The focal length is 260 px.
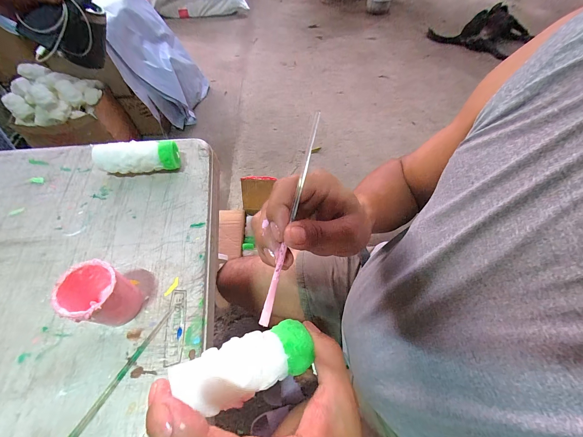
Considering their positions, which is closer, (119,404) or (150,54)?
(119,404)

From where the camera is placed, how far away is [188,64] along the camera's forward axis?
167.8cm

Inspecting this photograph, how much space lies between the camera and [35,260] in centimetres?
30.6

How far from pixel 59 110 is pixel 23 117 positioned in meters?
0.138

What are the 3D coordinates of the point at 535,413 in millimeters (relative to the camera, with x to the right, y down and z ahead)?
(159, 127, 167)

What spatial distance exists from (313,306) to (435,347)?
1.017ft

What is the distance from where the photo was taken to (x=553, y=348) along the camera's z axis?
0.525ft

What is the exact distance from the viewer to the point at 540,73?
0.202 meters

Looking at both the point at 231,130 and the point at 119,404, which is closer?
the point at 119,404

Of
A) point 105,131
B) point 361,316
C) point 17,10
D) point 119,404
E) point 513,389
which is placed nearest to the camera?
point 513,389

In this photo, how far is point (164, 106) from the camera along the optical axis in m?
1.486

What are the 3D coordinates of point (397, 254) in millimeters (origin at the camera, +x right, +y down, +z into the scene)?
(130, 45, 315)

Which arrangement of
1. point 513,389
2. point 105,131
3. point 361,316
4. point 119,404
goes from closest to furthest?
point 513,389, point 119,404, point 361,316, point 105,131

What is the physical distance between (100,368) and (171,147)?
0.275 meters

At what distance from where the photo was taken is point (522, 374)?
174 millimetres

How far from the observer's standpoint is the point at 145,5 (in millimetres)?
1589

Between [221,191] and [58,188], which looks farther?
[221,191]

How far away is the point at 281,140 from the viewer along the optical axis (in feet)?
5.125

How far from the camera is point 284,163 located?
4.784 ft

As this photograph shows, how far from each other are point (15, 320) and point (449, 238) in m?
0.447

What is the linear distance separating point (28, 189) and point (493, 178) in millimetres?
558

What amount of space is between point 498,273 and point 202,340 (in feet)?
0.905

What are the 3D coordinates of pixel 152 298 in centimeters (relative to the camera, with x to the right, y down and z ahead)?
(-15.6, 9.0, 28.7)
